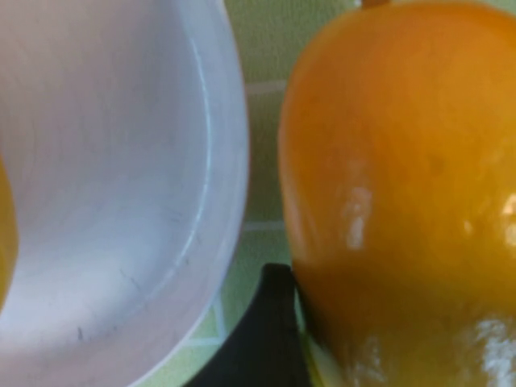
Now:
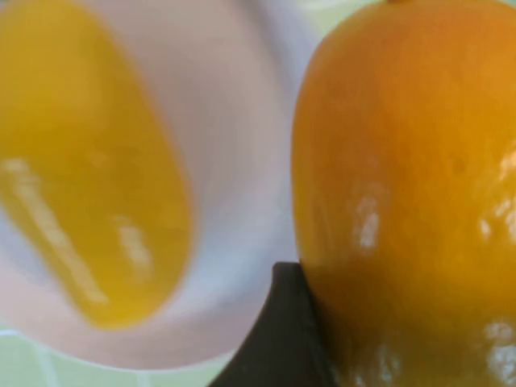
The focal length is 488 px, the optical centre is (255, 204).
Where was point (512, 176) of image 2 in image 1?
moved
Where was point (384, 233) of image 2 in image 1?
moved
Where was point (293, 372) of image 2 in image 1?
on the gripper
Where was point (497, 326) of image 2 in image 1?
moved
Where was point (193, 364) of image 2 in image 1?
out of view
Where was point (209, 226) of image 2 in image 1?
[45, 227]
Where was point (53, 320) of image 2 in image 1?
out of view
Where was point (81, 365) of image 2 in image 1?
out of view
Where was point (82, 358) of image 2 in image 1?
out of view
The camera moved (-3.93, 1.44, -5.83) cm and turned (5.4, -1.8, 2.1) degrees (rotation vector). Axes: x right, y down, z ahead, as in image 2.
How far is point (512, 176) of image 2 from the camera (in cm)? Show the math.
Match in image 1: it moved, so can't triangulate
Depth: about 7.0 cm
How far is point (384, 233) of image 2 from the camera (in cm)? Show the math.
Match in image 1: it moved, so can't triangulate
Depth: about 7.7 cm
